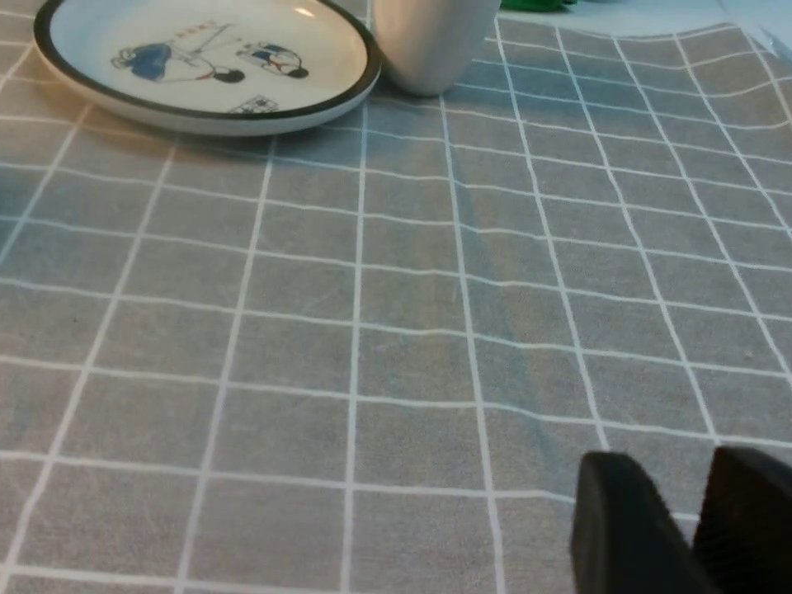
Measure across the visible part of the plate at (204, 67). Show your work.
True span ≈ 17.5 cm
Edge pixels: (49, 68), (380, 68)
Span in pixels = 380 − 49 = 331 px
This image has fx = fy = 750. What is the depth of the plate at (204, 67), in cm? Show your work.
Distance = focal length × true span ÷ span in pixels = 750 × 17.5 ÷ 331 = 39.7 cm
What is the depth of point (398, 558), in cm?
23.8
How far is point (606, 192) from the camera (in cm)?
42.4
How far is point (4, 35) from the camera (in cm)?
43.3
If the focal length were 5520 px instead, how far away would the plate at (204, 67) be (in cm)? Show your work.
Distance = focal length × true span ÷ span in pixels = 5520 × 17.5 ÷ 331 = 291.8 cm
